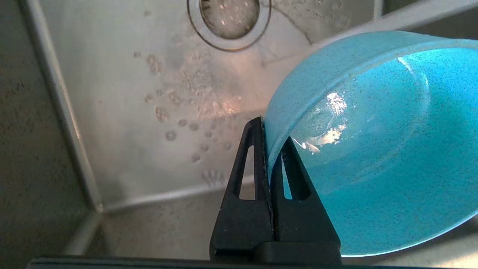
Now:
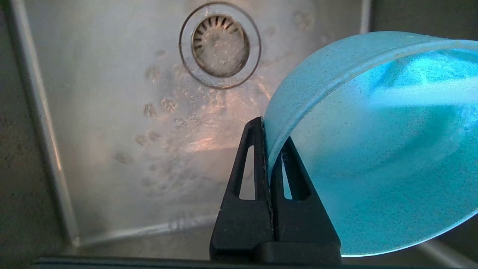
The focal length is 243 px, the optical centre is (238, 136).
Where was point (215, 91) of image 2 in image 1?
[225, 54]
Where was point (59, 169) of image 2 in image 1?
[78, 137]
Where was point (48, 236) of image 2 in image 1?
[73, 200]
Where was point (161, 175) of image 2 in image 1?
[176, 142]
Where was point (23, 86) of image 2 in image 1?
[36, 52]
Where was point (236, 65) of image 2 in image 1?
[247, 25]
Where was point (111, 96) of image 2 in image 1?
[123, 62]
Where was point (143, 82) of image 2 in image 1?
[153, 47]
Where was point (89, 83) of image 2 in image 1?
[99, 50]
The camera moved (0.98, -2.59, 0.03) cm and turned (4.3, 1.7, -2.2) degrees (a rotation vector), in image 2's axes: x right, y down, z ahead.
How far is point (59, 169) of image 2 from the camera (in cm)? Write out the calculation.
Match in image 1: (78, 137)
Lens distortion: small
Without the rotation = (78, 137) rotated by (-4.3, -1.7, 2.2) degrees = (67, 149)
Parallax in y = 149 − 169 = -20 px
Pixels from centre = 149 − 136 = 13 px
Depth = (focal length × move down − pixels from centre × move ahead) / parallax = (243 × (-2.59) − 13 × 0.03) / (-20) = (-629.37 − 0.39) / (-20) = -629.76 / (-20) = 31.5 cm
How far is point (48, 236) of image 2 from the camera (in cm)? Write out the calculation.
Match in image 1: (73, 200)
Lens distortion: small
Without the rotation = (73, 200) rotated by (-4.3, -1.7, 2.2) degrees = (56, 215)
Parallax in y = 215 − 236 = -21 px
Pixels from centre = 215 − 136 = 79 px
Depth = (focal length × move down − pixels from centre × move ahead) / parallax = (243 × (-2.59) − 79 × 0.03) / (-21) = (-629.37 − 2.37) / (-21) = -631.74 / (-21) = 30.1 cm
